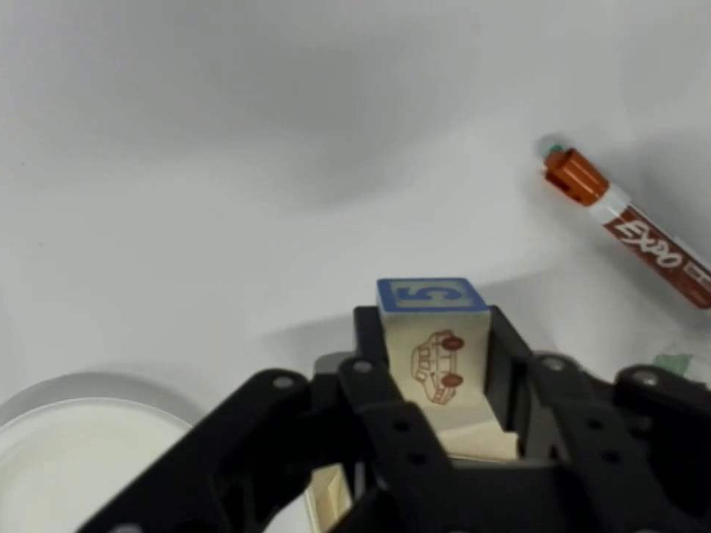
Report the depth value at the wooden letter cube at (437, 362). about 15.0 centimeters
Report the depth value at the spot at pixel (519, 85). about 25.0 centimeters
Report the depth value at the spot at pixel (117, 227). about 25.0 centimeters
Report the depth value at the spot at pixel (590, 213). about 25.6 centimeters
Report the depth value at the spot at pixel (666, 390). about 11.7 centimeters
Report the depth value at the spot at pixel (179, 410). about 26.2 centimeters
